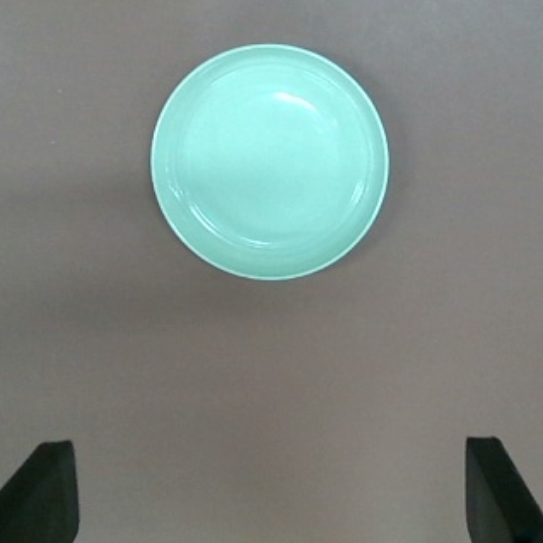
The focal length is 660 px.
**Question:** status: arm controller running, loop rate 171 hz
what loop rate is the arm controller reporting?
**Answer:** the arm controller is reporting a loop rate of 171 hz.

**Question:** How wide is the green plate @ <270, 161> from the gripper's point of view? A rough figure will do. Write numbers in words.
**Answer:** twenty centimetres

**Question:** What distance separates the green plate @ <270, 161> from the camera? A rough figure will do. Write numbers in words.
**Answer:** fifty-seven centimetres

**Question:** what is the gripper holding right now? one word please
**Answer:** nothing

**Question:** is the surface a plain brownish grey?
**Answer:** yes, it is

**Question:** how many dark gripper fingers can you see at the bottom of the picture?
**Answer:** two of them

